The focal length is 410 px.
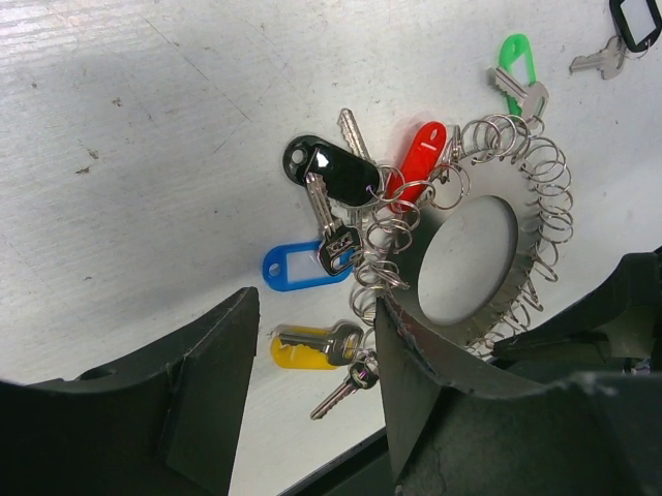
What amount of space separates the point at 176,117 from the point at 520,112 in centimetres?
18.6

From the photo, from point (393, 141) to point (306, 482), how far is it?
0.213m

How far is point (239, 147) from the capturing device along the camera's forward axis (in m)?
0.163

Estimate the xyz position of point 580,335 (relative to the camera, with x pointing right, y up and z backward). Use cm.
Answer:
(12.2, -4.0, -19.5)

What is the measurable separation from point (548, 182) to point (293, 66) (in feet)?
0.641

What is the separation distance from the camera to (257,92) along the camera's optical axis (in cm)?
15.9

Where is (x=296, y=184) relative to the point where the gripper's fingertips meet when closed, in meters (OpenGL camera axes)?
(-0.009, 0.047, -0.031)

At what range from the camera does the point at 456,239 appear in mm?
244

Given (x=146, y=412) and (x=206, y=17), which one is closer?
(x=146, y=412)

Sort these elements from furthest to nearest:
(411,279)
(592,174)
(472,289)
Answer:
1. (592,174)
2. (472,289)
3. (411,279)

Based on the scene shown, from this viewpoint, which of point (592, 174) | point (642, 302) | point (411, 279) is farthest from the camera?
point (592, 174)

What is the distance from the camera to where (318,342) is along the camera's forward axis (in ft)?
0.702

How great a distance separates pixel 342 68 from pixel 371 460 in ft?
0.824

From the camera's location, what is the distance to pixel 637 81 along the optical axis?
278 mm

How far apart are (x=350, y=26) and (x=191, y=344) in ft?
0.469

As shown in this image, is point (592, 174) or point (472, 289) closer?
point (472, 289)

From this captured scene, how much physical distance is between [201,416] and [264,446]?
0.520 feet

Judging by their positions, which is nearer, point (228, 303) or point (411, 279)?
point (228, 303)

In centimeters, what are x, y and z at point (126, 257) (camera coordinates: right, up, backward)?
(-7.8, -0.2, -15.7)

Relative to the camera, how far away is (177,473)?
75 millimetres

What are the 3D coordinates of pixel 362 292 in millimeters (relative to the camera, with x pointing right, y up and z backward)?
(18, -22, -221)

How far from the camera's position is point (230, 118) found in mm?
157

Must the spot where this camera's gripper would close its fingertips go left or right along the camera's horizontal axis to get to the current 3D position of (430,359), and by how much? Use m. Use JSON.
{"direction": "right", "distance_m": 0.026}

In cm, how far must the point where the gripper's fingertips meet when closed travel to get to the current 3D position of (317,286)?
5.6

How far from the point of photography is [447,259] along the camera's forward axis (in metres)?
0.247

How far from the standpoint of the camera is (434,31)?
18.8cm

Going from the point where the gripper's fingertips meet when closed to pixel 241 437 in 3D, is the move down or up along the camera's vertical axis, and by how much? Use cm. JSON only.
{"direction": "down", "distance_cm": 8.2}
